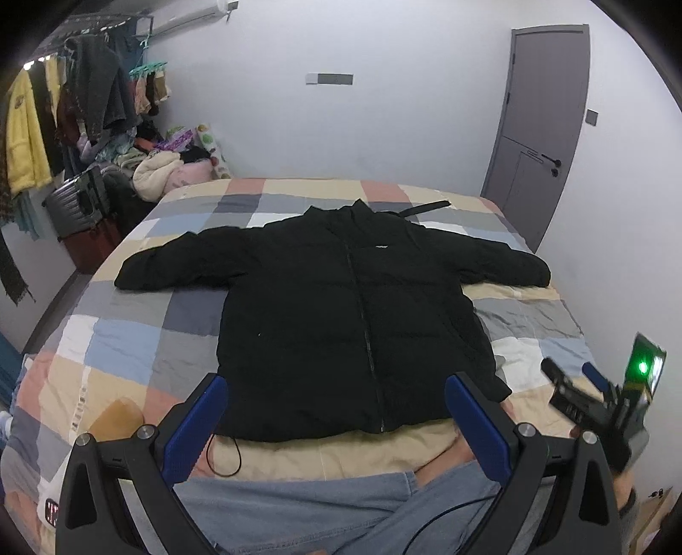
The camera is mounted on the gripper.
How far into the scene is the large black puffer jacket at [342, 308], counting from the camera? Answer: approximately 0.553 meters
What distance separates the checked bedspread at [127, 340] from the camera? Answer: approximately 0.496 meters
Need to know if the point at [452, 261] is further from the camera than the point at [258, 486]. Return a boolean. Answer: true
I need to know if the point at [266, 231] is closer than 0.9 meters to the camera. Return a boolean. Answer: true
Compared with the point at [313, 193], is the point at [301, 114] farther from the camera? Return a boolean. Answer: true
